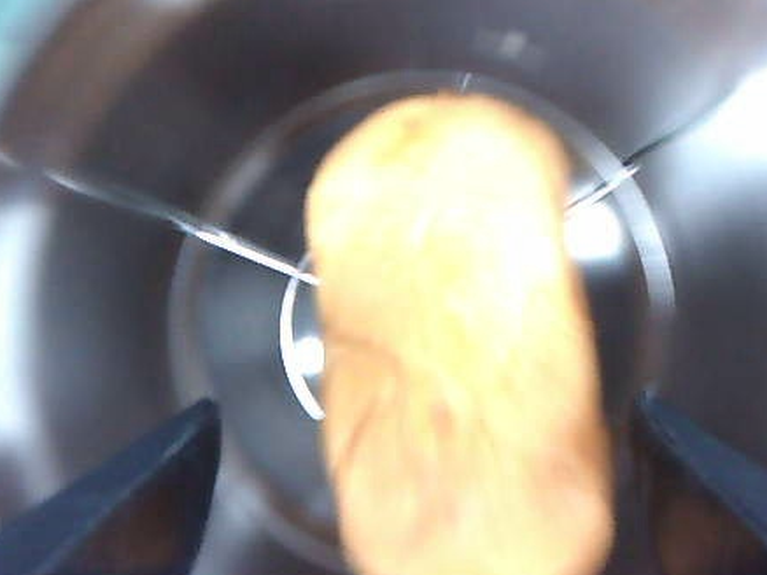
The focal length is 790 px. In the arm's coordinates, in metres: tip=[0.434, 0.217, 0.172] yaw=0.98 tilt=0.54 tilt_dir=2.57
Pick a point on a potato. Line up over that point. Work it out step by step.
Potato: pixel (454, 342)
Going straight down, the gripper lands at: (429, 422)
Offset right in the image ≈ 0.004 m
Offset up in the image ≈ 0.012 m
Image right, in the arm's axes = (cos(yaw), sin(yaw)) = (cos(0.98), sin(0.98)) = (0.557, 0.830)
Image up, in the arm's axes = (-sin(yaw), cos(yaw)) = (-0.830, 0.557)
Move = offset right · image right + offset up · image up = 0.004 · (0.557, 0.830) + 0.012 · (-0.830, 0.557) = (-0.008, 0.010) m
Goal = tip + move = (0.434, 0.217) + (-0.008, 0.010) = (0.426, 0.227) m
Distance to move = √((-0.008)² + 0.010²) = 0.013 m
Lined up before the move (within 0.02 m)? 0.013 < 0.02, so yes
